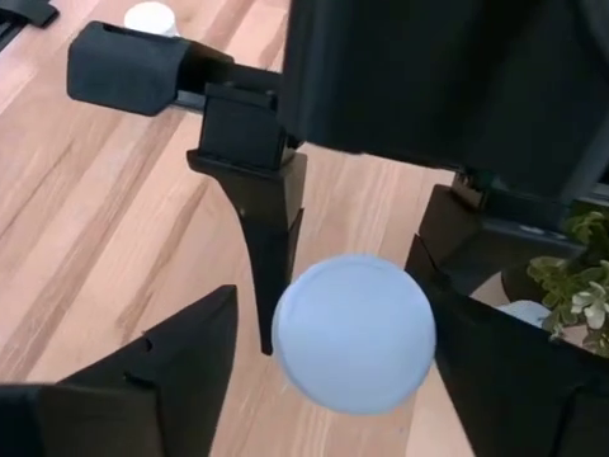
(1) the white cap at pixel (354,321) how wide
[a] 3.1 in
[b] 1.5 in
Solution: [b] 1.5 in
